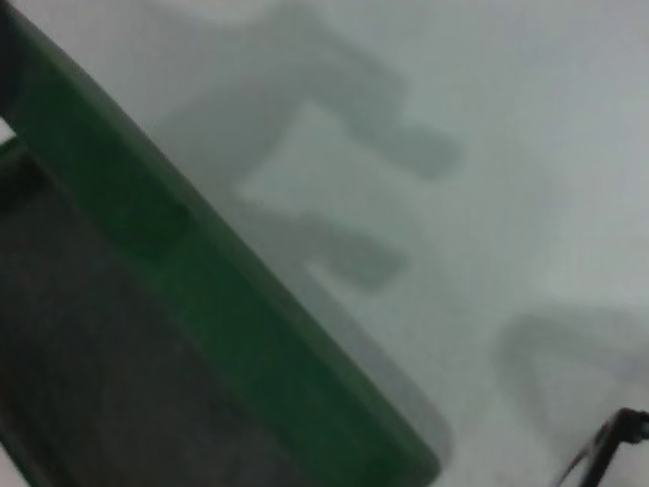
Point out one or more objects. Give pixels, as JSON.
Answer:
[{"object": "glasses", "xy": [623, 433]}]

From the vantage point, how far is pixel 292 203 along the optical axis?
25.4cm

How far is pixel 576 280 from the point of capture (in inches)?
9.47

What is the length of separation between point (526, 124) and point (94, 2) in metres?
0.14

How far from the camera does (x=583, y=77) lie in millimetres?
270

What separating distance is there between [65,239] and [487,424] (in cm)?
12.5

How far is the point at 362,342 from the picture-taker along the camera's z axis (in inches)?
9.24

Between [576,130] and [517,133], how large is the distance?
0.02 m

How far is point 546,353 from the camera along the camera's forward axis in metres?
0.23

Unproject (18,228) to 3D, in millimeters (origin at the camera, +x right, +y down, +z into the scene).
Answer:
(-84, -4, 251)

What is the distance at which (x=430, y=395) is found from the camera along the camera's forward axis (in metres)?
0.23

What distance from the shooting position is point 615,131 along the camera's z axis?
0.26 m

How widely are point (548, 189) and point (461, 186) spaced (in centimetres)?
2.5

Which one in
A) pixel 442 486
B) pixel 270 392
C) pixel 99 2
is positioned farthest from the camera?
pixel 99 2

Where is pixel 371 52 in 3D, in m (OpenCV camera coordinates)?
(0.015, -0.059, 0.276)

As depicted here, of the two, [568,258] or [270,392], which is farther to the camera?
[568,258]

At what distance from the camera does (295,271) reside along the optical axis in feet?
0.80
